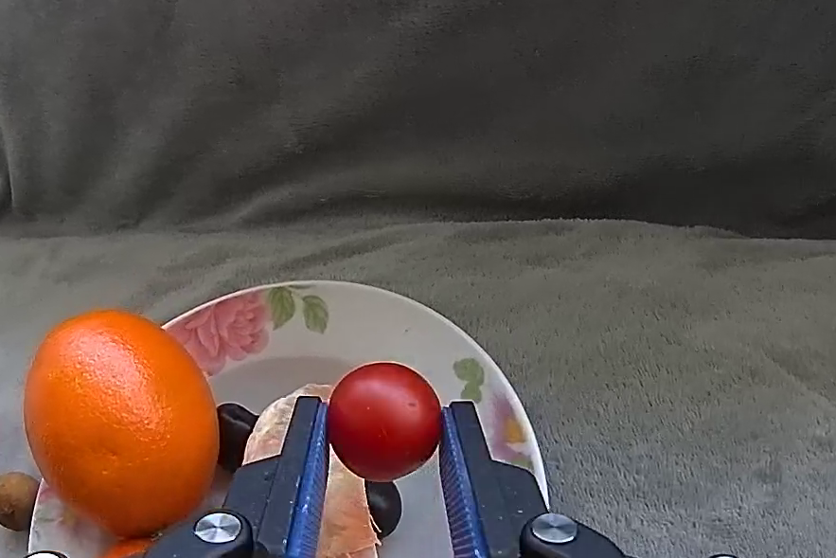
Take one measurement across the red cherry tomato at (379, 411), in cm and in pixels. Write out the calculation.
Physical span ≈ 2.4 cm
Endpoints: (357, 367), (410, 473)
Span in the image = sqrt((410 - 357)^2 + (473 - 367)^2) = 119 px
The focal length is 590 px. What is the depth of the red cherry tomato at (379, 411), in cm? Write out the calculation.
Depth = focal length * physical span / span in the image = 590 * 2.4 / 119 = 11.9 cm
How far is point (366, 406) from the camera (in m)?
0.115
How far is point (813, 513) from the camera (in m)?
0.135
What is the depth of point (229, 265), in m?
0.274
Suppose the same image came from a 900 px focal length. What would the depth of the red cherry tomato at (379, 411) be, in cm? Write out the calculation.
Depth = focal length * physical span / span in the image = 900 * 2.4 / 119 = 18.2 cm
